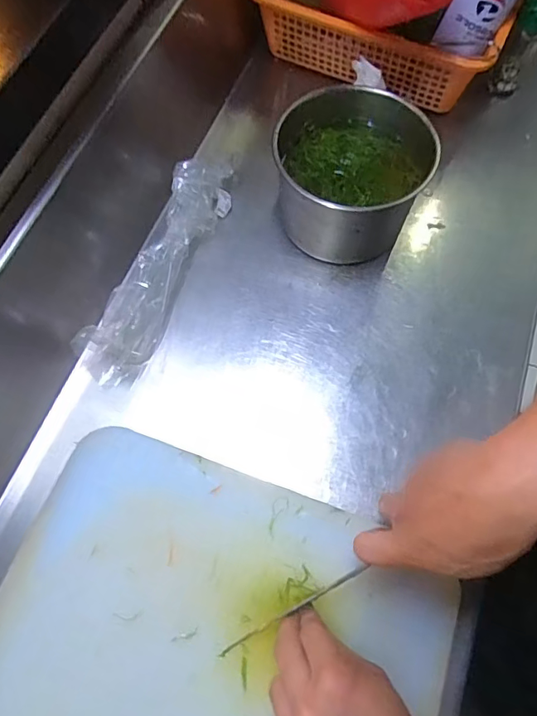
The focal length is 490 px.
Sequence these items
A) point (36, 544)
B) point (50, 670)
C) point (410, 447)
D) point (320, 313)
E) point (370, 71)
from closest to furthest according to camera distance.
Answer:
point (50, 670) → point (36, 544) → point (410, 447) → point (320, 313) → point (370, 71)

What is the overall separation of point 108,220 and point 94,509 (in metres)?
0.294

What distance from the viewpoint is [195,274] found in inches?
21.06

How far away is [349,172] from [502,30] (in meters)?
0.253

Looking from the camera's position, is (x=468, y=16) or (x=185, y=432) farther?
(x=468, y=16)

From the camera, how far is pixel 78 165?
493 mm

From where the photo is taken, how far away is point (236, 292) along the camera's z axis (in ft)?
1.730

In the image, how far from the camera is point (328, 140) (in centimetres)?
51.5

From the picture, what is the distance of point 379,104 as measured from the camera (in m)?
0.500

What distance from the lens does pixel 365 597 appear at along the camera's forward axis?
389 mm

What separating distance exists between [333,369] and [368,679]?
0.878ft

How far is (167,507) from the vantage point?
1.348 feet

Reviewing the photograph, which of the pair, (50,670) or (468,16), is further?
(468,16)

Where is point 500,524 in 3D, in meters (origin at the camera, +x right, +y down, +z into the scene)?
(0.134, 0.096, 0.283)

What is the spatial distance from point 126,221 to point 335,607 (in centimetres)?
42.1

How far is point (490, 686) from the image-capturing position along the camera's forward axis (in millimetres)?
393

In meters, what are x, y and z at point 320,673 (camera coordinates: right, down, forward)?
(0.030, 0.185, 0.288)

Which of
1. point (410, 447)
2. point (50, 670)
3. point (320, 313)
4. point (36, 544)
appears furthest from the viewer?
point (320, 313)

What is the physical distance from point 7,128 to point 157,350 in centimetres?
70.6

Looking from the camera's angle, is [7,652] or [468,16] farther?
[468,16]

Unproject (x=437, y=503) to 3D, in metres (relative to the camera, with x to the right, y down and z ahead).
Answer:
(0.106, 0.091, 0.307)

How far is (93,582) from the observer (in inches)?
15.32

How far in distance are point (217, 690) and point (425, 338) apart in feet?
1.181
